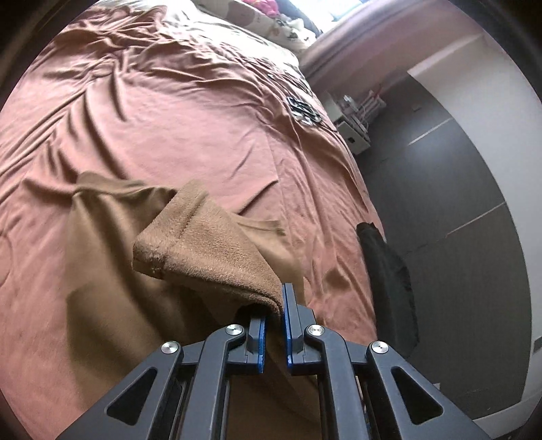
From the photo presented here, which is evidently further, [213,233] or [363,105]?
[363,105]

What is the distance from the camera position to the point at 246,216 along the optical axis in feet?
0.906

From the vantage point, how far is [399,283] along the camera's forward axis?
477 mm

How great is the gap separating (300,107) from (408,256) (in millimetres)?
1122

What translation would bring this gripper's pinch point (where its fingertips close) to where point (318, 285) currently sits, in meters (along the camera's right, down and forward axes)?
(0.072, 0.045, 0.176)

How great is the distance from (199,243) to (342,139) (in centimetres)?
66.5

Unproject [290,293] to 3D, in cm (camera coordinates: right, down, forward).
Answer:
(0.9, 2.8, 9.6)

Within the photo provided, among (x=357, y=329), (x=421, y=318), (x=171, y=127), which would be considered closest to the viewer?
(x=171, y=127)

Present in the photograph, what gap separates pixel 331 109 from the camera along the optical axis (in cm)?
120.6

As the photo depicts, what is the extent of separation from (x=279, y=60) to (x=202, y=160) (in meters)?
0.907

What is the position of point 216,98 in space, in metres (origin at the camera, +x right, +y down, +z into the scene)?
(-0.113, -0.276, 0.348)

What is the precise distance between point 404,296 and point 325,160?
427 millimetres

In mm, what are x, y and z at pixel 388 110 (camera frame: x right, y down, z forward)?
(916, -971, 1243)

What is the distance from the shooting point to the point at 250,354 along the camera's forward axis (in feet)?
0.211

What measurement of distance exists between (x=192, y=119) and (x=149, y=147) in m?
0.112

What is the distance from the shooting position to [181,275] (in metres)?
0.080

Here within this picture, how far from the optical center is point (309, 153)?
484 mm

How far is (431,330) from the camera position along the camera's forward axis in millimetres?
904

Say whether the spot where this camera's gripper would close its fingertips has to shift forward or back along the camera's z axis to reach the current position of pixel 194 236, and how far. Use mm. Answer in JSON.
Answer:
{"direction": "back", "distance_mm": 36}

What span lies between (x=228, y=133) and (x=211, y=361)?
36.2cm

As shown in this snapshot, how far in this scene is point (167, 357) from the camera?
0.172 ft

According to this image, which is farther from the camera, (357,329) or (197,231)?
(357,329)

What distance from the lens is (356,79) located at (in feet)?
3.654

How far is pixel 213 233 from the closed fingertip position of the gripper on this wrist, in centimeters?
5.4

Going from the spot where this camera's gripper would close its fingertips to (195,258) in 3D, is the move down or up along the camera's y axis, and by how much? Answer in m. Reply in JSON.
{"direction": "up", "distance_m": 0.024}

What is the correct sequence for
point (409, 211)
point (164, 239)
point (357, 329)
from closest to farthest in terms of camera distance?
point (164, 239) < point (357, 329) < point (409, 211)

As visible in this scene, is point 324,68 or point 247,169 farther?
point 324,68
